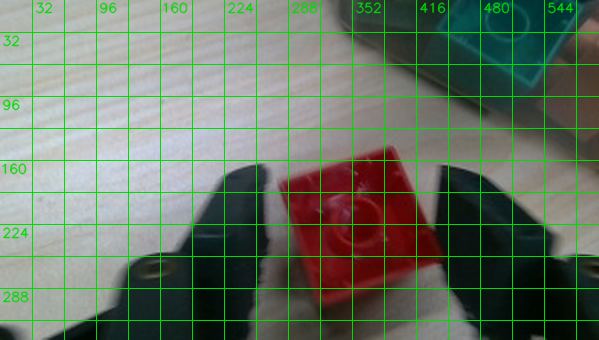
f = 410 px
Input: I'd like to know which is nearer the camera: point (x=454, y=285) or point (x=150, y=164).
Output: point (x=454, y=285)
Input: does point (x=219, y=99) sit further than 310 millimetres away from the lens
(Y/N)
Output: N
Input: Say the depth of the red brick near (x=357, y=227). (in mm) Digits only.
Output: 100
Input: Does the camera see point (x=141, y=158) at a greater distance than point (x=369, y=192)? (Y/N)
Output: Y
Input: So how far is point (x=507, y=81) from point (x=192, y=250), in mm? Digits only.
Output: 101
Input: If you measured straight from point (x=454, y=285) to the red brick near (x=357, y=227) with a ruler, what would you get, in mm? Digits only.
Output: 26
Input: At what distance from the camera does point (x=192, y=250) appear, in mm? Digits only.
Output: 71
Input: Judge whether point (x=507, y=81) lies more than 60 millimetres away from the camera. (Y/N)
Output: Y
